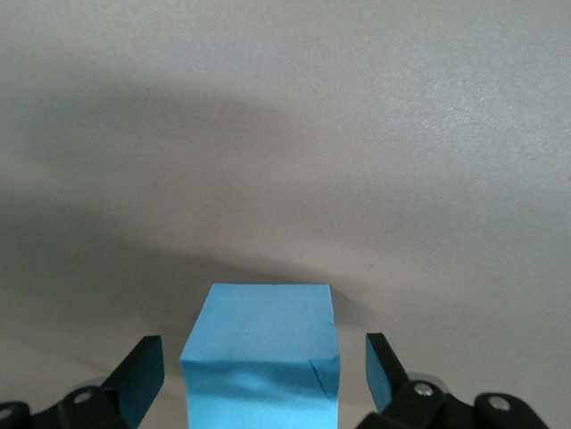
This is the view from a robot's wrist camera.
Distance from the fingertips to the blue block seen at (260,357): 4 centimetres.
